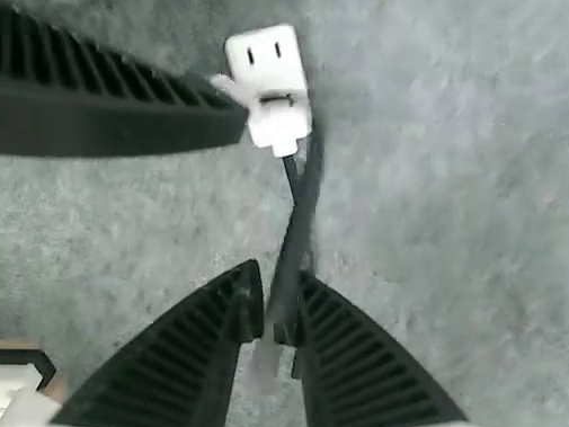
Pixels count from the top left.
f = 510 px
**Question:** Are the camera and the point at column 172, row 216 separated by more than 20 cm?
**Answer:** Yes.

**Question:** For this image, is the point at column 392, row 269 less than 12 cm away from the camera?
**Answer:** No.

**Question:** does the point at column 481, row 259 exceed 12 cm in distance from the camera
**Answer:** Yes.

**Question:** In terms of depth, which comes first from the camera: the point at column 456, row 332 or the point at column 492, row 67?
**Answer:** point at column 492, row 67

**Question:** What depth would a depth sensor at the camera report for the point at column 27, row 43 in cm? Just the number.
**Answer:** 9.0

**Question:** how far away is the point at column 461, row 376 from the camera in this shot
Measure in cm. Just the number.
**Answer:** 29.5

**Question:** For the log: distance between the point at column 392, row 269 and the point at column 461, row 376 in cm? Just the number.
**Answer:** 8.3

